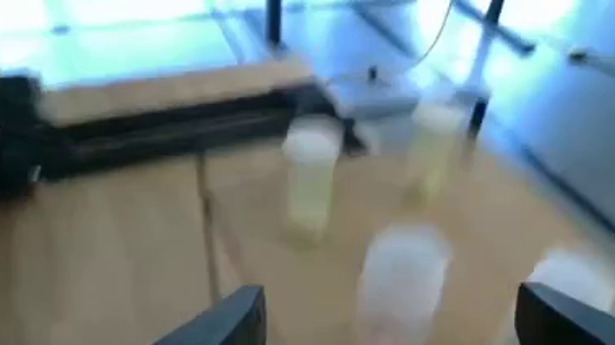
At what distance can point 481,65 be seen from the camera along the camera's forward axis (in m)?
2.785

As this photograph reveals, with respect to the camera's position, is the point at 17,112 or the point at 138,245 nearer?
the point at 138,245

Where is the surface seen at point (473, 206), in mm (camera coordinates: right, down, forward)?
(104, 21, 321)

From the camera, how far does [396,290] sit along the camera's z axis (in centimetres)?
19.4

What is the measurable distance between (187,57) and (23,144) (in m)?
2.166

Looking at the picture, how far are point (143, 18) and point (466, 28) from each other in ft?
6.003

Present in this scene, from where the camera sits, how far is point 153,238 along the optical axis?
48.2 centimetres

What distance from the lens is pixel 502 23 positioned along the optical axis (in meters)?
3.239

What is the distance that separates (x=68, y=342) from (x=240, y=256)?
20.3 cm

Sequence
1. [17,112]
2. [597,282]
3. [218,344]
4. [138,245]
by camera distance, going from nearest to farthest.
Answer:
[218,344], [597,282], [138,245], [17,112]

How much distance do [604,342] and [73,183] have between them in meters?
0.535

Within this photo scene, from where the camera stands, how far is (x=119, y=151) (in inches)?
22.03

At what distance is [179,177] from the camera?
55.1 centimetres

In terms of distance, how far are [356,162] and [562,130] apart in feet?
7.497

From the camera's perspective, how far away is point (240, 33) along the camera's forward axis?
284.5 cm

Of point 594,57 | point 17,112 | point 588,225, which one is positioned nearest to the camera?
point 17,112

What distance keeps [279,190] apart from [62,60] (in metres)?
2.488

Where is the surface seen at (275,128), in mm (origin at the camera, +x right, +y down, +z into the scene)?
(-36, -49, 618)

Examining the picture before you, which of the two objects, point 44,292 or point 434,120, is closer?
point 434,120

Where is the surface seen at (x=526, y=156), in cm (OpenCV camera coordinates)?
(92.0, -6.8, 214.8)

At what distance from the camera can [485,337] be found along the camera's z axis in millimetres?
247

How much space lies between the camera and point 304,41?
9.337ft
